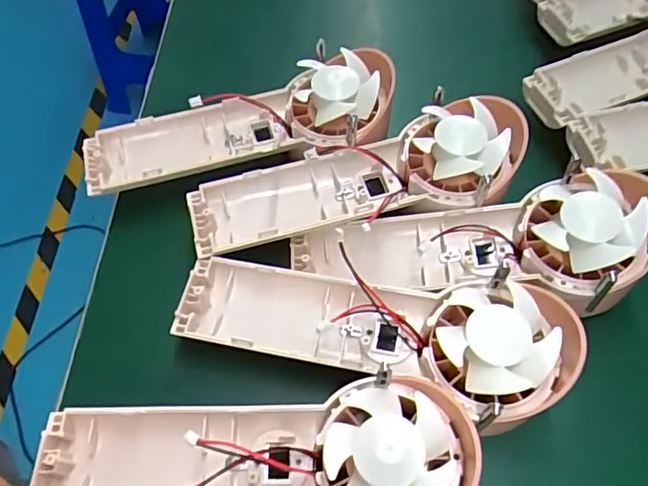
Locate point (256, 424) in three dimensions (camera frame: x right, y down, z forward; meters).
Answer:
(-0.029, 0.077, 0.229)

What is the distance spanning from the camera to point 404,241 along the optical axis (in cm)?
28.1

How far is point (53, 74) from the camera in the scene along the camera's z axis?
141.3 cm

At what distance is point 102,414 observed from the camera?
0.754 ft

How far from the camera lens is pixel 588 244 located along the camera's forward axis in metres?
0.242

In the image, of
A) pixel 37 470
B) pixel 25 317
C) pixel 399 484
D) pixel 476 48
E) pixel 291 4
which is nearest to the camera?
pixel 399 484

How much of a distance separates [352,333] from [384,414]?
5.3 cm

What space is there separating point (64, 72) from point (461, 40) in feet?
3.501

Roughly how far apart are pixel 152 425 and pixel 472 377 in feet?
0.451

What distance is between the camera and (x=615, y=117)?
0.307 m

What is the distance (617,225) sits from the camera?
0.790ft

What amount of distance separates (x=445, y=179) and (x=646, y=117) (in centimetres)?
13.0

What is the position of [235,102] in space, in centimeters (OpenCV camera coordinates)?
(-5.1, -8.1, 31.0)

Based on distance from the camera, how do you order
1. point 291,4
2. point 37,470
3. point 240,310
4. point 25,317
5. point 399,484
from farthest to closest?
point 25,317 → point 291,4 → point 240,310 → point 37,470 → point 399,484

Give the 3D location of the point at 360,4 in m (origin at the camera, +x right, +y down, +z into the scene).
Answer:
(0.049, -0.325, 0.730)

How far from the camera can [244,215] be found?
29.1 centimetres

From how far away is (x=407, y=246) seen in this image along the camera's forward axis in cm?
28.4

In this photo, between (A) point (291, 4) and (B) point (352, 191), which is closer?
(B) point (352, 191)

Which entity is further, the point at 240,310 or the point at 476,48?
the point at 476,48

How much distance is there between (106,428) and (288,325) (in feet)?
0.305

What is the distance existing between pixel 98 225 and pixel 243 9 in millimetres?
621

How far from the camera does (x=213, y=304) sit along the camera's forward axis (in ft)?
0.876

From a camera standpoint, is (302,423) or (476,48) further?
(476,48)
